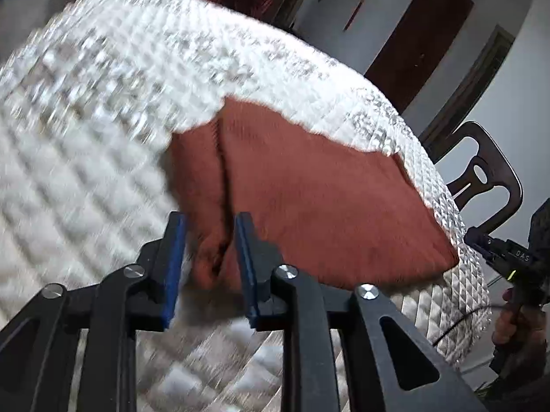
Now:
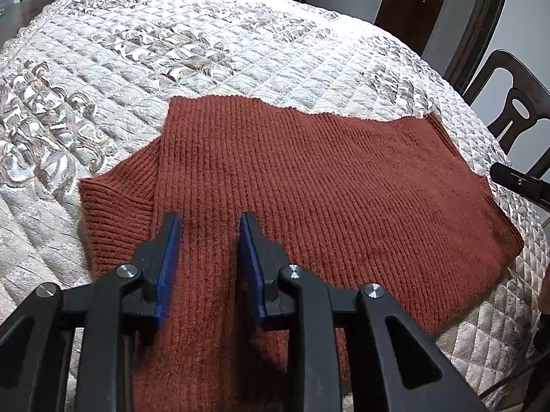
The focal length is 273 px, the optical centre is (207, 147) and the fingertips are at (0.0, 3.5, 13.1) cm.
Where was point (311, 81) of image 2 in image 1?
[311, 110]
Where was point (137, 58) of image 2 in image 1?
[187, 58]
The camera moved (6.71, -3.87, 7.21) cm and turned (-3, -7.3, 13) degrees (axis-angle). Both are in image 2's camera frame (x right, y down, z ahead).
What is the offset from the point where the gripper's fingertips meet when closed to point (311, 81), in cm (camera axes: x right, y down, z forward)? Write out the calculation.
Same point in image 1: (311, 110)
Lens distortion: small
With the camera's turn undone = (311, 110) rotated by (3, 7.3, -13) degrees = (340, 65)
Shift in x = 340 − 311 = 29 px
Pixels from centre = 340 − 207 = 133 px
Depth = (focal length × move right − pixels from centre × move ahead) ÷ shift = (273 × 6.71 − 133 × 7.21) ÷ 29 = (1831.83 − 958.93) ÷ 29 = 872.9 ÷ 29 = 30.1 cm
Right of the camera ≈ 12.3 cm
Down from the camera ≈ -7.9 cm
From the fingertips = (right, down, depth) − fingertips = (12.3, -7.9, 30.1) − (0.0, 3.5, 13.1) = (12.3, -11.4, 17.0) cm
Between the fingers? no
